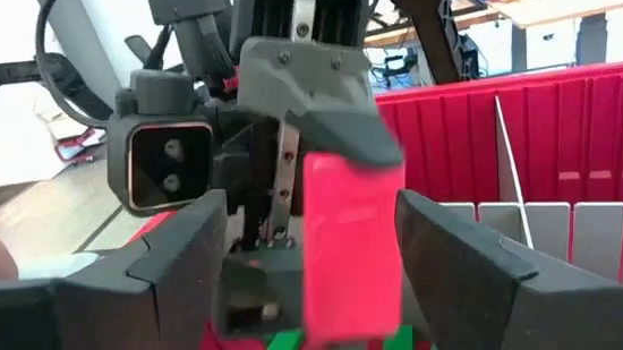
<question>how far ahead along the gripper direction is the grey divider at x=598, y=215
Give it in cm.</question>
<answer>17</answer>
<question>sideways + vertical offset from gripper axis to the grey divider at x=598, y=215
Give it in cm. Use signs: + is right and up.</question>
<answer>[26, -11]</answer>
